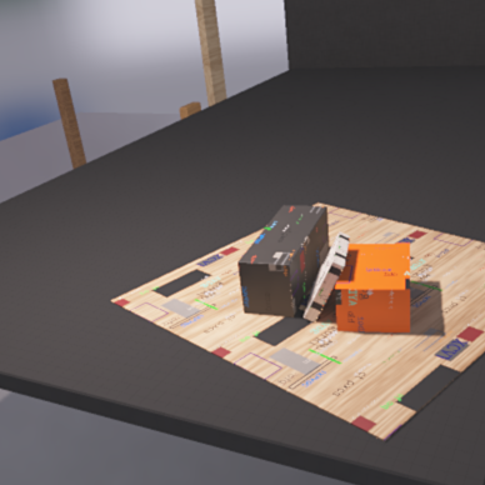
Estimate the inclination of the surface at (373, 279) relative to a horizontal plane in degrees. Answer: 0
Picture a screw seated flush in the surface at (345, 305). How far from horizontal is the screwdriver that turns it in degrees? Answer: 0
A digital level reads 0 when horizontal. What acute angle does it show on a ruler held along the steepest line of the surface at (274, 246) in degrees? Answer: 0
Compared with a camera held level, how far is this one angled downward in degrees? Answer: 23
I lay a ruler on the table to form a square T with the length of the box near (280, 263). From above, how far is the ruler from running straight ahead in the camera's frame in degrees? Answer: 70
